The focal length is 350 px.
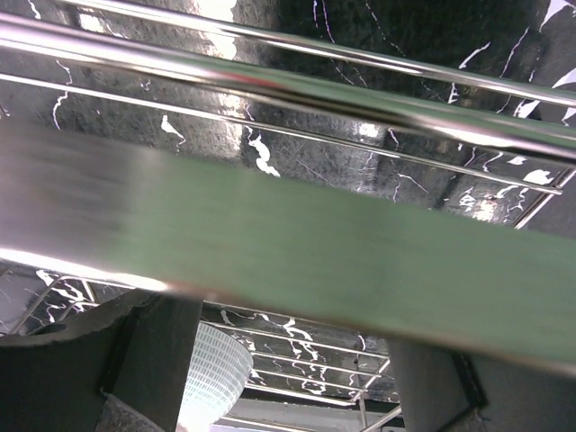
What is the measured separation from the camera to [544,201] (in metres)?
0.150

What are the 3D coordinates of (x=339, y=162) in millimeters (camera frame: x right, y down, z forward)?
(21, -25, 152)

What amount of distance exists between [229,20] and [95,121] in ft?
0.260

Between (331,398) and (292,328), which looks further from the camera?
(331,398)

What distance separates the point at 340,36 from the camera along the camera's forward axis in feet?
0.380

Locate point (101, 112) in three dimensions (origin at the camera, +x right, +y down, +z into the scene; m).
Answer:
(-0.082, -0.046, 0.151)

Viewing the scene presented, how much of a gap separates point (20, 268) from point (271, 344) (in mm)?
200

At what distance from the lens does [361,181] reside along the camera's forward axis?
6.22 inches

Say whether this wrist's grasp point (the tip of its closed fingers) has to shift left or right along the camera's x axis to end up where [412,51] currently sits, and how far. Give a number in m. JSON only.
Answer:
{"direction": "right", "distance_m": 0.042}

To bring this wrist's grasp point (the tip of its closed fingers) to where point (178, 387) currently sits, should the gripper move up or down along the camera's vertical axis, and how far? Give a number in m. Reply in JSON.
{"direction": "down", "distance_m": 0.036}

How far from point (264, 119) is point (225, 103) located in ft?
0.053

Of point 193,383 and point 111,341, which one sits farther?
point 193,383

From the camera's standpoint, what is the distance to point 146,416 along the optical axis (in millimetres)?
90

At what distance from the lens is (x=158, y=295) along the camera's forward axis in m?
0.100

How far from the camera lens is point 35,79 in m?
0.141

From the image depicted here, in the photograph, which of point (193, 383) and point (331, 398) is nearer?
point (193, 383)

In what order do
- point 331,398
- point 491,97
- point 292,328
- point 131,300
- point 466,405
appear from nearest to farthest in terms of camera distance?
point 466,405
point 131,300
point 491,97
point 292,328
point 331,398

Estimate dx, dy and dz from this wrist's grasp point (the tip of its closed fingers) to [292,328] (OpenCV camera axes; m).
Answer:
(0.003, 0.062, 0.117)

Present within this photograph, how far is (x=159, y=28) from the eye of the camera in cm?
12.2

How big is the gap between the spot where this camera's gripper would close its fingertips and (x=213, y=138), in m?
0.063

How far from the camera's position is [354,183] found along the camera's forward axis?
6.27 inches

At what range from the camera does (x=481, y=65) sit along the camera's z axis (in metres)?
0.116

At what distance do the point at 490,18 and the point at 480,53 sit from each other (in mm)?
10

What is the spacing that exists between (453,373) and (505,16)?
10.4cm

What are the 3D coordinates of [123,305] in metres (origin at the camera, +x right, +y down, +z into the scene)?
(-0.044, 0.023, 0.092)

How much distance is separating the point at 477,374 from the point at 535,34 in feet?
0.342

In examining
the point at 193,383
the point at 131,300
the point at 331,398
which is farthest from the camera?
the point at 331,398
